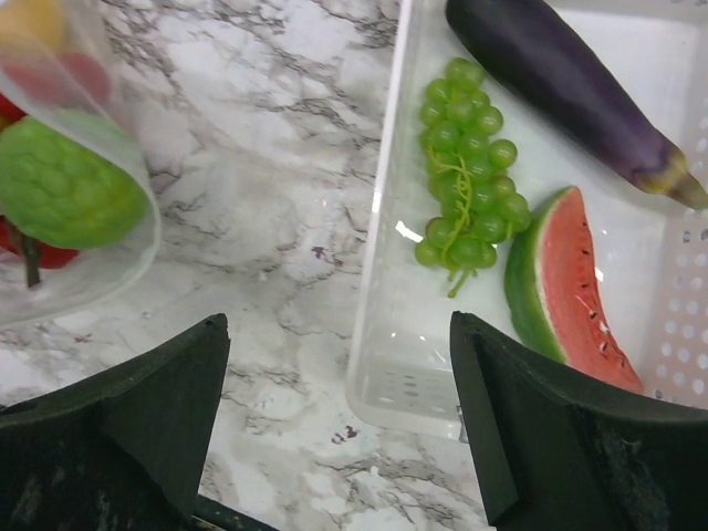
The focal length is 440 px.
Looking at the white basket at pixel (653, 41) and the watermelon slice at pixel (559, 321), the one lying farther from the gripper's fingertips is the white basket.
In image terms, the vertical direction the watermelon slice at pixel (559, 321) must move to reach the purple eggplant at pixel (520, 39) is up.
From the camera's view, the hand is located, with respect to the purple eggplant at pixel (520, 39), on the left.
